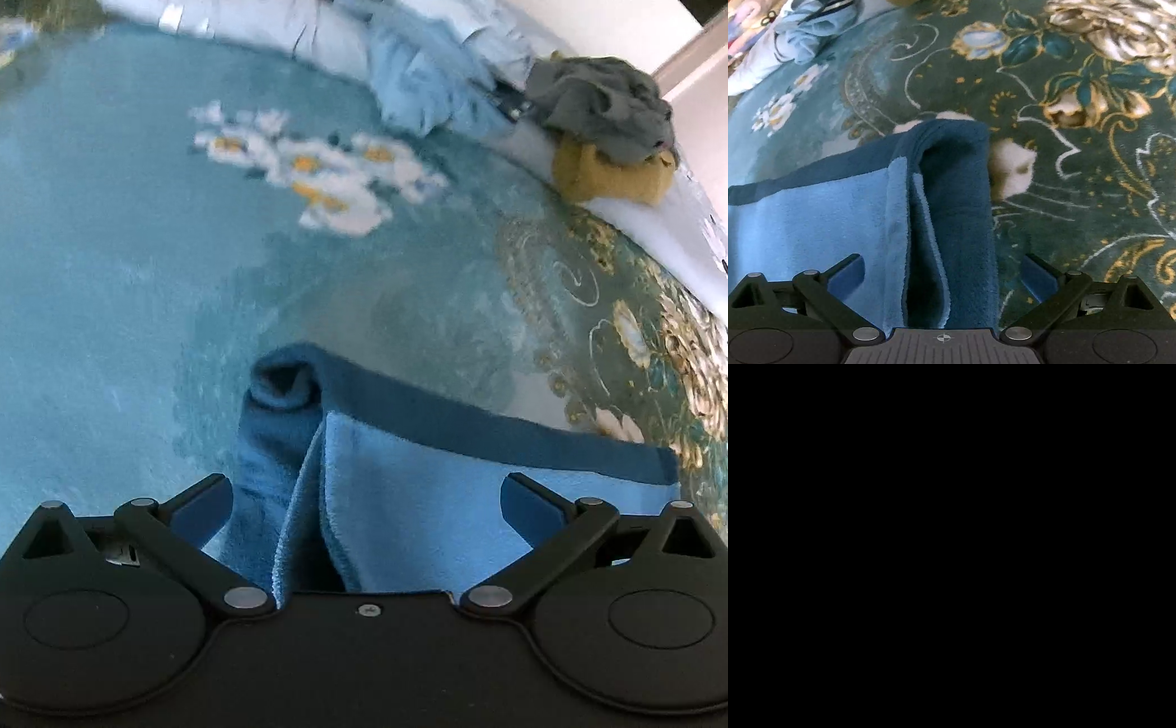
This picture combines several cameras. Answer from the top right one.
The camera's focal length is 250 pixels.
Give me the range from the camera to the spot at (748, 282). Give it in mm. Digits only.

63

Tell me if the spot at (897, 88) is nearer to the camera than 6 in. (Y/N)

N.

